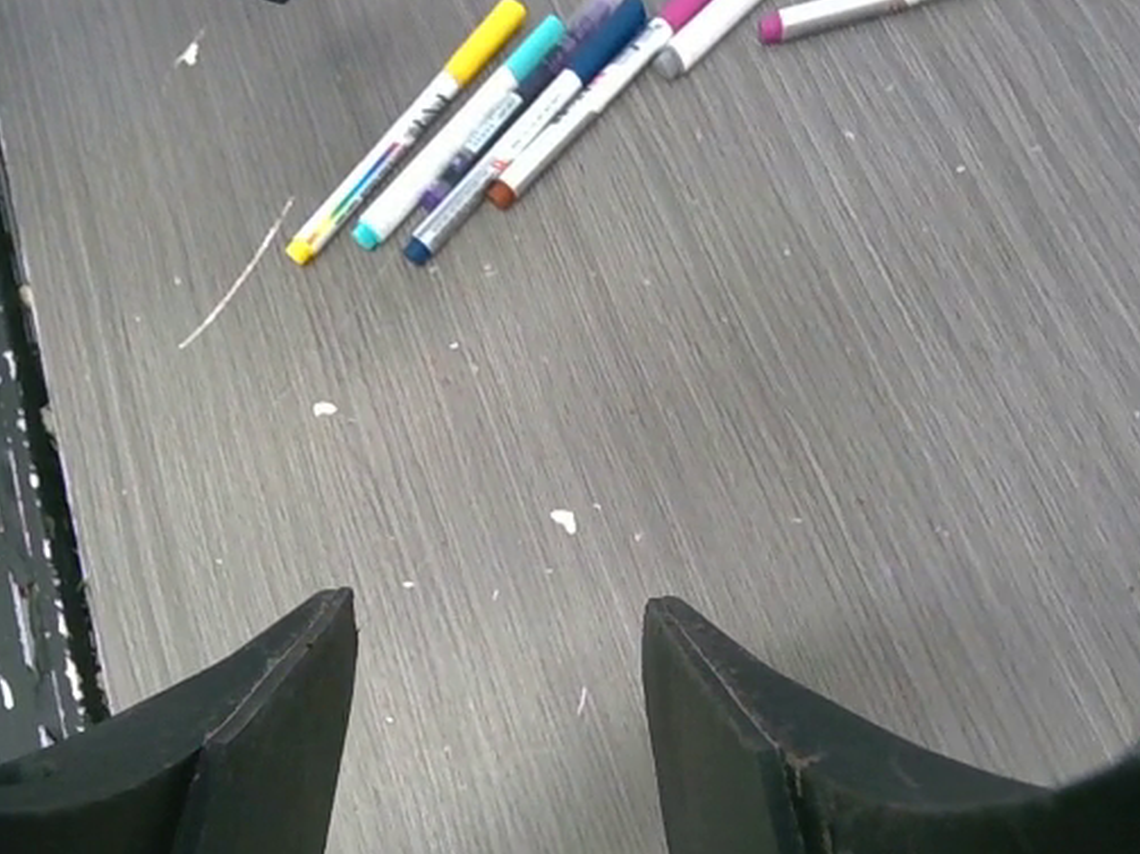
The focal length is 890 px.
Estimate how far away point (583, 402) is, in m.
0.336
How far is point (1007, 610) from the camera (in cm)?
29.5
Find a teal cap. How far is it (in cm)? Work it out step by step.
Position in the image: (529, 55)
Endpoints: (512, 71), (561, 21)
Size in pixels = sqrt((561 - 512)**2 + (71 - 21)**2) = 70 px
True size ~ 2.9 cm
Depth = focal length * true size / size in pixels = 890 * 2.9 / 70 = 36.9 cm
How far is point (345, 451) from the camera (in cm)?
34.9
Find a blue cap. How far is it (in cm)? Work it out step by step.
Position in the image: (624, 21)
Endpoints: (575, 71), (642, 4)
Size in pixels = sqrt((642 - 575)**2 + (71 - 4)**2) = 95 px
True size ~ 3.9 cm
Depth = focal length * true size / size in pixels = 890 * 3.9 / 95 = 36.5 cm
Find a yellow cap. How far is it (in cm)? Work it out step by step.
Position in the image: (508, 14)
Endpoints: (453, 78), (519, 3)
Size in pixels = sqrt((519 - 453)**2 + (78 - 3)**2) = 100 px
True size ~ 4.2 cm
Depth = focal length * true size / size in pixels = 890 * 4.2 / 100 = 37.4 cm
